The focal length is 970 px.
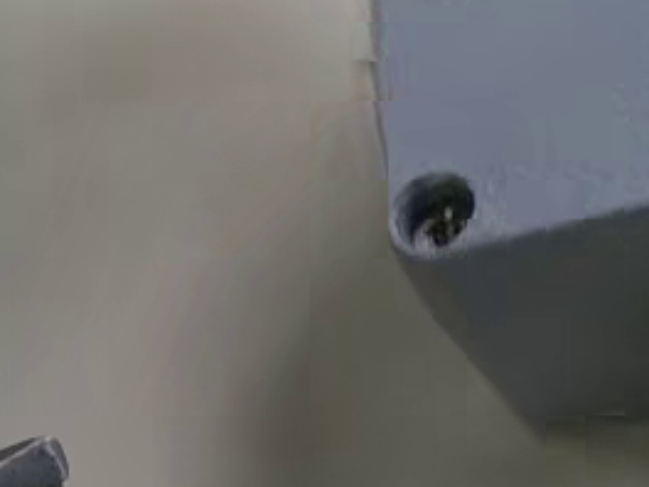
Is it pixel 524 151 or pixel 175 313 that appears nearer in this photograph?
pixel 524 151

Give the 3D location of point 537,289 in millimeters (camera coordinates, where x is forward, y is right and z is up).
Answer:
(88, 19, -4)

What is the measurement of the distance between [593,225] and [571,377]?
0.037 meters

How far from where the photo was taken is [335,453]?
0.445 feet

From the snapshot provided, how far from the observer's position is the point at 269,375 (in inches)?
5.74

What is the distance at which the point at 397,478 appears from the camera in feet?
0.429

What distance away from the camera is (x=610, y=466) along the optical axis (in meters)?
0.121

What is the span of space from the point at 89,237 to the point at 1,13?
0.219 ft

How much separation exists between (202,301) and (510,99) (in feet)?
0.275

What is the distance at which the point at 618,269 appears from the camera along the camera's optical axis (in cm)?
8.5

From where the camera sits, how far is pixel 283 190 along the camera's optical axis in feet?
0.535

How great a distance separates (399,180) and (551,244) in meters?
0.014

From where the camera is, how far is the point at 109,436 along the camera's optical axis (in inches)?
5.93

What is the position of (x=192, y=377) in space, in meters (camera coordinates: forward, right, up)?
(0.151, -0.021, -0.021)

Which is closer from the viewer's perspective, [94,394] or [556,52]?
[556,52]

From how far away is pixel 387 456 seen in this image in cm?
13.3

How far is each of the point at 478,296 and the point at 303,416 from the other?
59 millimetres

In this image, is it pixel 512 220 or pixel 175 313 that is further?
pixel 175 313

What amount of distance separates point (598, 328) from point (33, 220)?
11.7cm

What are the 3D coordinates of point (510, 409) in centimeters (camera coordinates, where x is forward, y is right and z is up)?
(12.9, 2.5, -2.2)

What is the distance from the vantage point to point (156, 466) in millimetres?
145
